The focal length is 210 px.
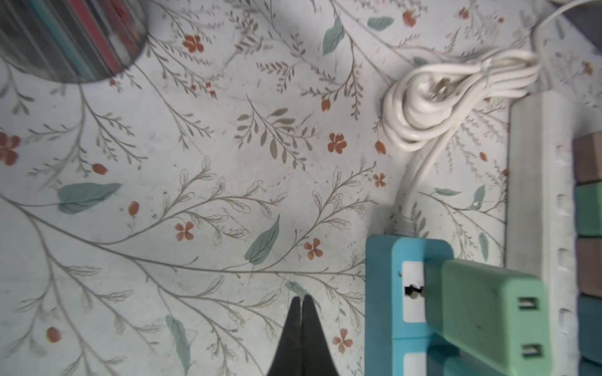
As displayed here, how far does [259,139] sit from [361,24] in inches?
5.63

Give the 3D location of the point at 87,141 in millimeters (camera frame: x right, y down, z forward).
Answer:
(-134, -27, 133)

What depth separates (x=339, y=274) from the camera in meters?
0.155

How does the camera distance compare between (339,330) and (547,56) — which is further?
(547,56)

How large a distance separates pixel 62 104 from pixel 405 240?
0.232m

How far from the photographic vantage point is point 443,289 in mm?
119

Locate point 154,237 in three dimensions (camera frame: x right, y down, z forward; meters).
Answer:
(-0.092, 0.029, 0.133)

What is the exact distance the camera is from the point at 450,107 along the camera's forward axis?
0.539ft

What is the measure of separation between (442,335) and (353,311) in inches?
2.16

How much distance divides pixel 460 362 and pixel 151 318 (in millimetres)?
175

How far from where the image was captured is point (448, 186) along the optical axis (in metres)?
0.190

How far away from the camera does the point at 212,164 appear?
14.7cm

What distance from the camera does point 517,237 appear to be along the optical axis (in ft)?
0.616

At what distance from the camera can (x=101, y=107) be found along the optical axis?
0.137 metres

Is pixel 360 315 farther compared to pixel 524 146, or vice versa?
pixel 524 146

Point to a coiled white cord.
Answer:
(439, 107)

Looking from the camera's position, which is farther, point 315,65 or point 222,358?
point 315,65

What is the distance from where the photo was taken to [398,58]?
198mm

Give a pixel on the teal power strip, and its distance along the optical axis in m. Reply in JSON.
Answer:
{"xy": [381, 293], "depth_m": 0.139}
